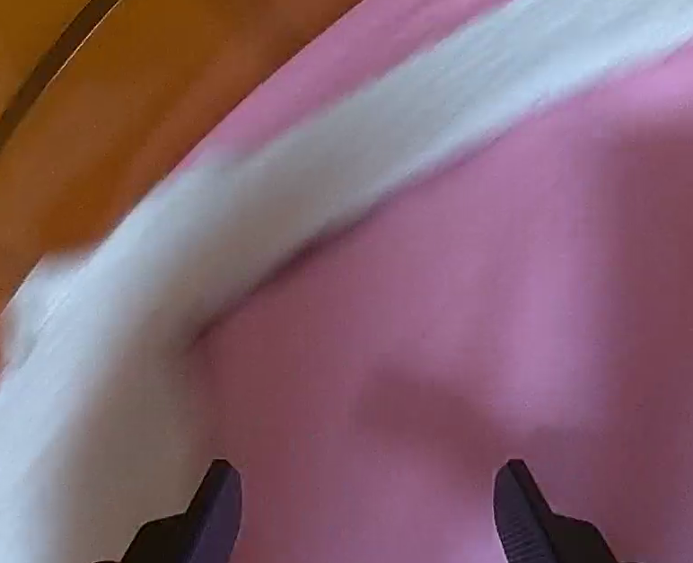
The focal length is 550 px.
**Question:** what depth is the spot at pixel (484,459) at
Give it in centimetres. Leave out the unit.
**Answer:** 16.9

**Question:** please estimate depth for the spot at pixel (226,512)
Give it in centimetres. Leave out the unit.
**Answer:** 10.8

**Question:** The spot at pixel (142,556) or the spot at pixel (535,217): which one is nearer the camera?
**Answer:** spot at pixel (142,556)

